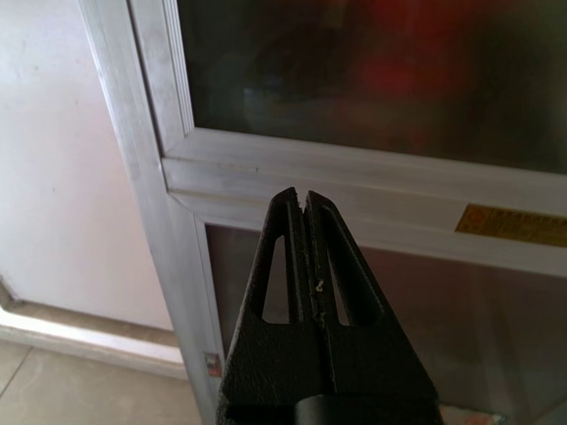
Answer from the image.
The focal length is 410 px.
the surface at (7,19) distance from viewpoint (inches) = 20.6
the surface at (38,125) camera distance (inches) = 25.3
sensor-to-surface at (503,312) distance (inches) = 16.3
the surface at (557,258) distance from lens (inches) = 13.7
